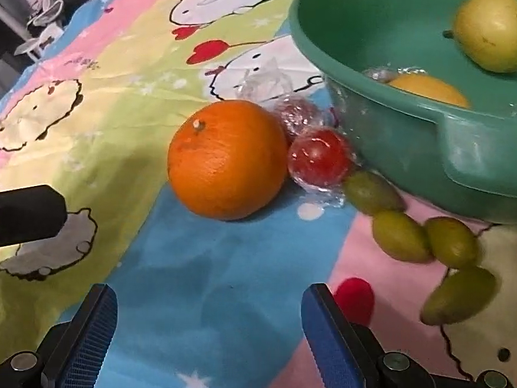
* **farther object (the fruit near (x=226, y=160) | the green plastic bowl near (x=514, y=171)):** The fruit
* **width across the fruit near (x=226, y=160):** 2 in
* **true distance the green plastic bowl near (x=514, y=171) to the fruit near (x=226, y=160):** 5 in
